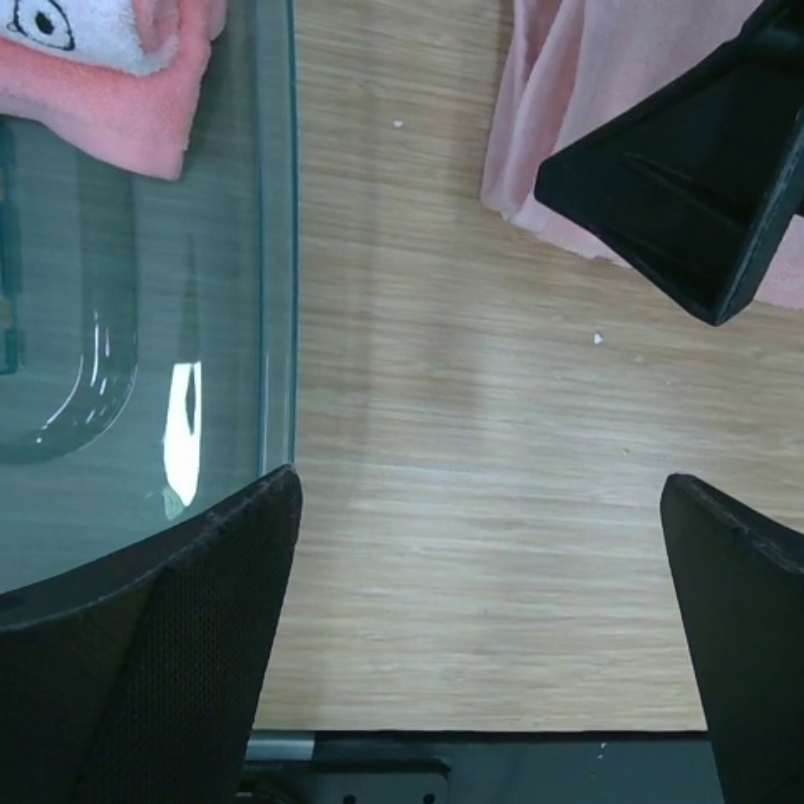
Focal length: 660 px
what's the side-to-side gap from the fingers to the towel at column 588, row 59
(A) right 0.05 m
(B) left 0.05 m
A
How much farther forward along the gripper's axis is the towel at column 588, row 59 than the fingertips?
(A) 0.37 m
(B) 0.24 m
B
